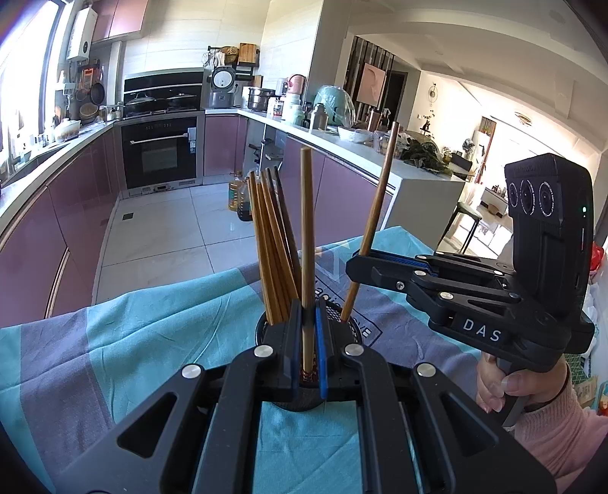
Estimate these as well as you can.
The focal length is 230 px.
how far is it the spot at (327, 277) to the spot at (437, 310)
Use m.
0.31 m.

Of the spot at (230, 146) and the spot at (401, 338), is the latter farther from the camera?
Nope.

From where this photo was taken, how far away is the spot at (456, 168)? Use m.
2.03 m.

